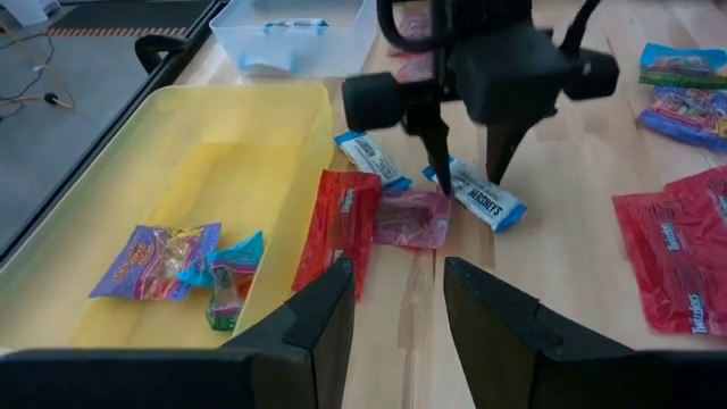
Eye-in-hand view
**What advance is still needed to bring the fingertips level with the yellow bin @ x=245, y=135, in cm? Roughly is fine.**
29

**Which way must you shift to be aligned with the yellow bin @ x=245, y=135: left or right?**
left

